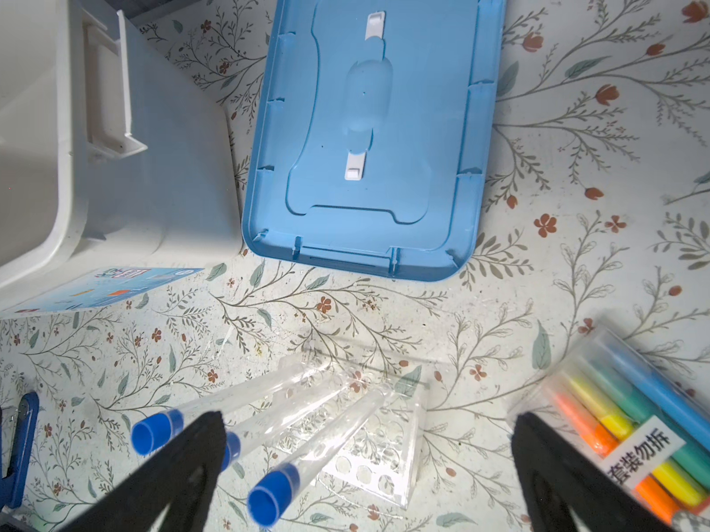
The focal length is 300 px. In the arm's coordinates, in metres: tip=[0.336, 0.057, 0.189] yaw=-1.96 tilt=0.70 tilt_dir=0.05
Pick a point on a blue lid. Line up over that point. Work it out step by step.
Blue lid: pixel (377, 113)
Going straight down, the gripper lands at: (436, 352)
Offset right in the image: about -0.047 m
Offset up in the image: about 0.214 m
Image right, in the arm's axes = (cos(yaw), sin(yaw)) = (cos(-1.96), sin(-1.96)) = (-0.379, -0.925)
Image up, in the arm's axes = (-sin(yaw), cos(yaw)) = (0.925, -0.379)
Move = offset right * image right + offset up * image up = -0.047 * (-0.379, -0.925) + 0.214 * (0.925, -0.379) = (0.216, -0.038) m
Goal = tip + move = (0.336, 0.057) + (0.216, -0.038) = (0.552, 0.019) m
Distance to move = sqrt(0.216^2 + (-0.038)^2) = 0.219 m
Lined up before moving (within 0.02 m)? 0.219 >= 0.02, so no
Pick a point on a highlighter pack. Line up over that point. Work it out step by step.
Highlighter pack: pixel (605, 397)
Going straight down, the gripper lands at: (436, 352)
Offset right in the image: about 0.113 m
Offset up in the image: about -0.021 m
Image right, in the arm's axes = (cos(yaw), sin(yaw)) = (cos(-1.96), sin(-1.96)) = (-0.379, -0.925)
Image up, in the arm's axes = (-sin(yaw), cos(yaw)) = (0.925, -0.379)
Move = offset right * image right + offset up * image up = 0.113 * (-0.379, -0.925) + (-0.021) * (0.925, -0.379) = (-0.062, -0.097) m
Goal = tip + move = (0.336, 0.057) + (-0.062, -0.097) = (0.274, -0.040) m
Distance to move = sqrt((-0.062)^2 + (-0.097)^2) = 0.115 m
Lined up before moving (within 0.02 m)? 0.115 >= 0.02, so no
